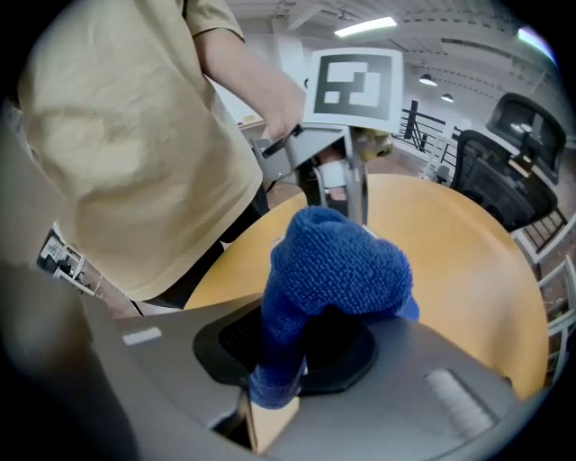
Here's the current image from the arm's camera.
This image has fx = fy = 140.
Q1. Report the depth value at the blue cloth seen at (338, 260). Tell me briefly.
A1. I'd estimate 59 mm.

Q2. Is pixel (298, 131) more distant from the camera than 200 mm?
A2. No

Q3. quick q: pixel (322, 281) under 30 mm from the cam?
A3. No

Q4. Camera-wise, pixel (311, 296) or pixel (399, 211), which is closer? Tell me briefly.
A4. Pixel (311, 296) is closer to the camera.

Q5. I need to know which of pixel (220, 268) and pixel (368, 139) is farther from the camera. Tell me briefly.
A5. Pixel (220, 268), by depth.

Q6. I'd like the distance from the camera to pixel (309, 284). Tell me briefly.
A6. Around 62 mm.

